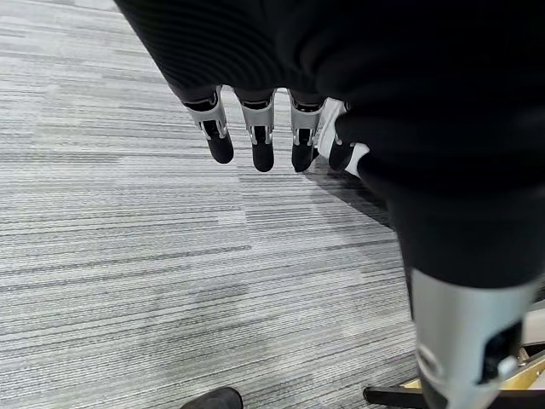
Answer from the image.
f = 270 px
I'd like the distance from the camera to the spot at column 493, row 304.
(A) 62 mm
(B) 41 mm
(C) 93 mm
Answer: (A)
I'd like the distance from the camera to the spot at column 342, row 342.
(A) 1067 mm
(B) 588 mm
Answer: (B)
I'd like the distance from the camera to the spot at column 134, row 345.
(A) 106 mm
(B) 223 mm
(C) 979 mm
(D) 467 mm
Answer: (D)
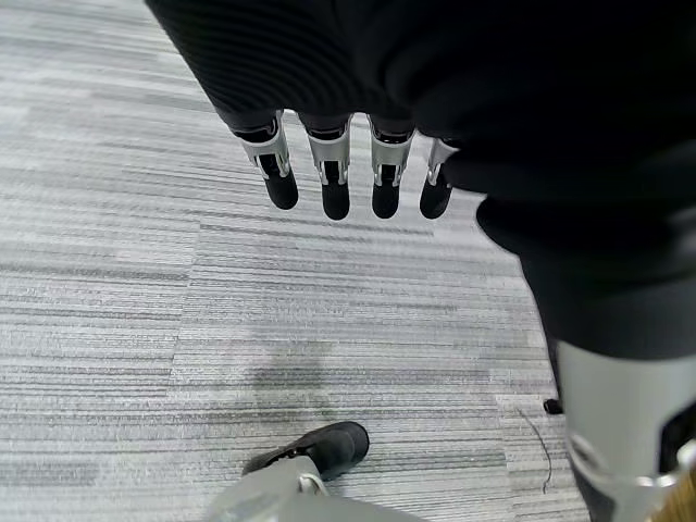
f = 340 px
I'd like the distance from the camera to the spot at column 244, row 164.
(A) 366 mm
(B) 683 mm
Answer: (B)
I'd like the distance from the camera to the spot at column 509, row 424.
(A) 181 mm
(B) 327 mm
(C) 1061 mm
(D) 589 mm
Answer: (D)
I'd like the distance from the camera to the spot at column 408, row 449.
(A) 535 mm
(B) 1288 mm
(C) 830 mm
(D) 345 mm
Answer: (A)
